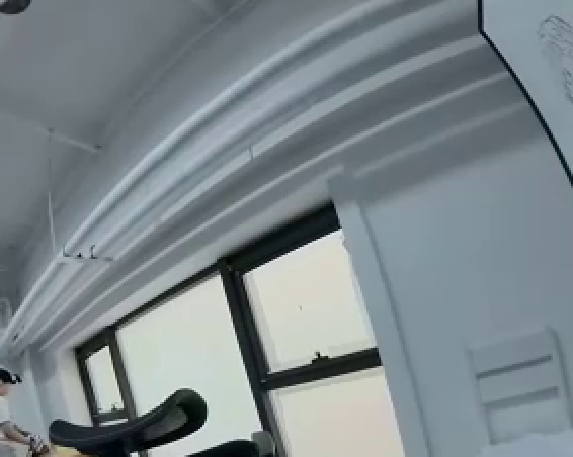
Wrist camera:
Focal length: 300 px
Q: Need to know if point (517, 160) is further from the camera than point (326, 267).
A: No.
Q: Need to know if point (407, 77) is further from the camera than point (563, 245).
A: Yes.
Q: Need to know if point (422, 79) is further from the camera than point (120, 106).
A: No.
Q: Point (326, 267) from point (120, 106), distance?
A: About 2.15 m.
